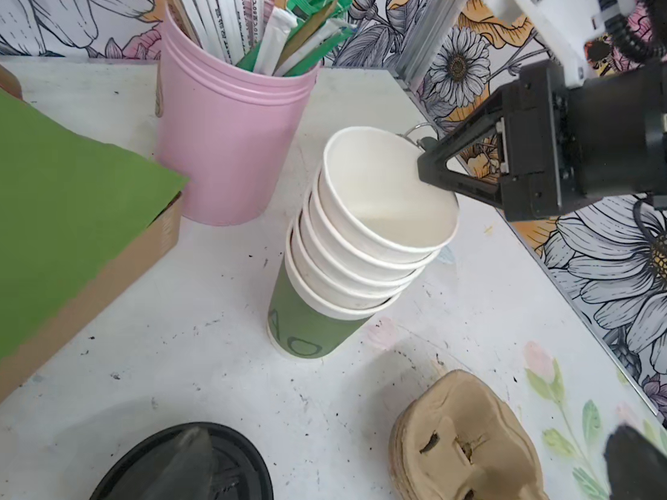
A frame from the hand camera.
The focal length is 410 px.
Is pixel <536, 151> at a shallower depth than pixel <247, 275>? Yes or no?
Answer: yes
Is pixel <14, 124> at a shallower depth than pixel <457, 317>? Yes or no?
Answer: yes
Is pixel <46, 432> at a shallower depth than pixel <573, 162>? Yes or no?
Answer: no
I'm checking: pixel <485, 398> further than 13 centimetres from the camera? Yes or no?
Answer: yes
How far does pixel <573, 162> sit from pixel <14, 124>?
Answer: roughly 36.9 centimetres
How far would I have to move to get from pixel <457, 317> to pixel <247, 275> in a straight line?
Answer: roughly 22.0 centimetres
